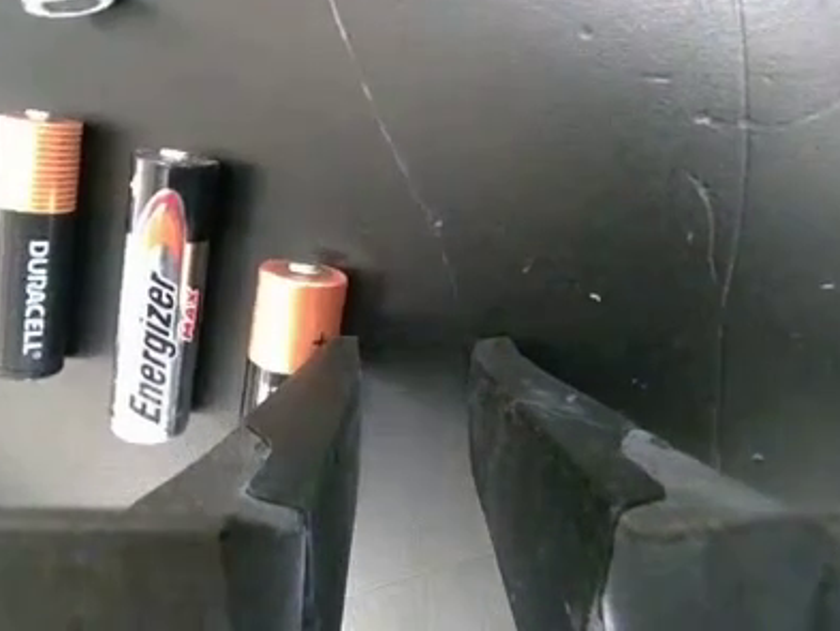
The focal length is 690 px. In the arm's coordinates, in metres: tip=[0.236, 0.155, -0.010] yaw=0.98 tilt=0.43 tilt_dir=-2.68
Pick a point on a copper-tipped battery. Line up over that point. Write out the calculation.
Copper-tipped battery: pixel (289, 328)
Spot straight below the gripper: (411, 364)
Gap right in the picture ≈ -0.017 m
Gap up in the picture ≈ 0.007 m
Picture right, in the arm's axes = (cos(yaw), sin(yaw)) = (cos(0.98), sin(0.98)) = (0.557, 0.830)
Picture up, in the arm's axes = (-sin(yaw), cos(yaw)) = (-0.830, 0.557)
Move = gap right × picture right + gap up × picture up = -0.017 × (0.557, 0.830) + 0.007 × (-0.830, 0.557) = (-0.015, -0.010) m
Goal = tip + move = (0.236, 0.155) + (-0.015, -0.010) = (0.221, 0.145) m
Length of the move = √((-0.015)² + (-0.010)²) = 0.018 m
Lined up before the move (within 0.02 m)? 0.018 < 0.02, so yes
